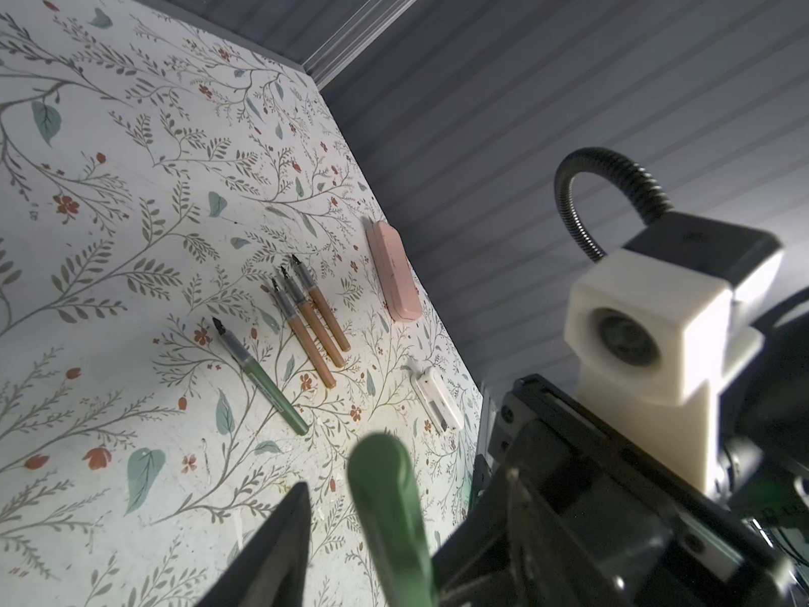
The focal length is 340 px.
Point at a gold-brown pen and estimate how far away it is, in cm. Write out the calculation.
Pixel: (305, 274)
Opposite edges: (293, 255), (347, 350)
Size in pixels = sqrt((347 - 293)^2 + (350 - 255)^2) = 109 px
Real size ≈ 12.0 cm
Distance = focal length * real size / size in pixels = 340 * 12.0 / 109 = 37.4 cm
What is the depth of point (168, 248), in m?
0.267
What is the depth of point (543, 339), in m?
0.738
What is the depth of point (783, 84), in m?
0.512
